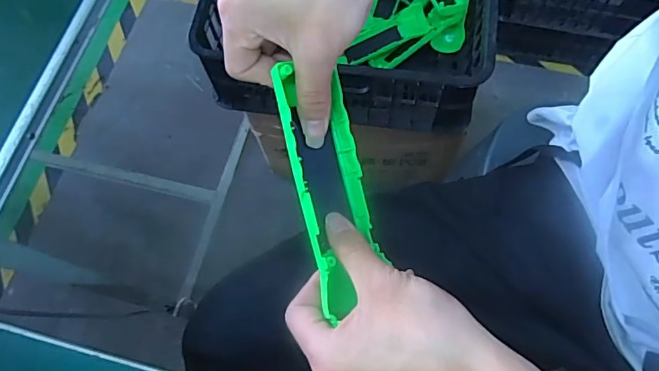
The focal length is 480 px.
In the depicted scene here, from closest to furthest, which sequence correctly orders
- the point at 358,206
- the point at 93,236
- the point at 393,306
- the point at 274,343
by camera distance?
the point at 393,306 < the point at 358,206 < the point at 274,343 < the point at 93,236

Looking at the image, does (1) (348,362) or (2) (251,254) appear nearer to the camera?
(1) (348,362)

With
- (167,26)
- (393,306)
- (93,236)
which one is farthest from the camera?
(167,26)

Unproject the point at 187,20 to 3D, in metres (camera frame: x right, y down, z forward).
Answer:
(-0.395, -0.459, 1.345)

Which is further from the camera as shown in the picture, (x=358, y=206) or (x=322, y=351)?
(x=358, y=206)

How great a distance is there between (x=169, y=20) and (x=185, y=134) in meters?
0.348

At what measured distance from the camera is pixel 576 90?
119.4cm

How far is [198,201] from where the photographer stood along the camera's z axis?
1055 millimetres

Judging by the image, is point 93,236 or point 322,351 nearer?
point 322,351

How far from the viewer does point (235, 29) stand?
0.268 m

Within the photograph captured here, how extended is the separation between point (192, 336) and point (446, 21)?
59.1 cm

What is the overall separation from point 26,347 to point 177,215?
0.792 meters

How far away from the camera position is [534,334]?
0.376m

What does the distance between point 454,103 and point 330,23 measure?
0.448 metres

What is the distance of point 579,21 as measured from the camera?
1080 millimetres

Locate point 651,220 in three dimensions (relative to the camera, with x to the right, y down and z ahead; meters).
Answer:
(0.186, 0.020, 0.280)

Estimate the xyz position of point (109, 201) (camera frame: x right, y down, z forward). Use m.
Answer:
(-0.526, 0.039, 1.156)

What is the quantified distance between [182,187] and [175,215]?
6.3 cm

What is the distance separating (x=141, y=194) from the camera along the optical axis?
1.111 metres

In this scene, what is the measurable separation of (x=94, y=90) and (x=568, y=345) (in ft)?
4.187

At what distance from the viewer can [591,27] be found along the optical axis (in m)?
1.077

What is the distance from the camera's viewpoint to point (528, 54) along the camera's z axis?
4.110ft

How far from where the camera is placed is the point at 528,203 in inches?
16.04
